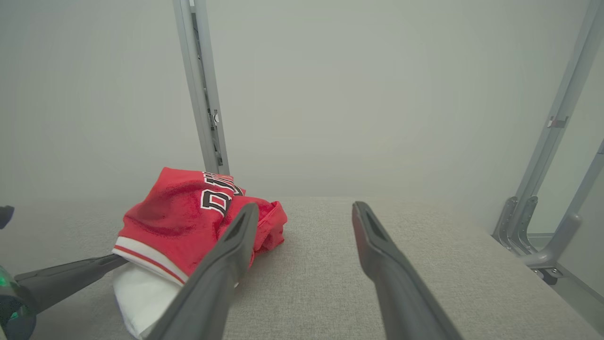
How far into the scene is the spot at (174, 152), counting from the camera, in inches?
The depth is 27.9 in.
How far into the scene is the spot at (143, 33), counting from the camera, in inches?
The depth is 22.7 in.
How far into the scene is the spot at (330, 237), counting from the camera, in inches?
The depth is 13.3 in.
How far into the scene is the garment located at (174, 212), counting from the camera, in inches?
The depth is 8.8 in.
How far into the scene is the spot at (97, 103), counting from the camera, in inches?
The depth is 25.4 in.
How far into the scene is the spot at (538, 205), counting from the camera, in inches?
The depth is 29.6 in.
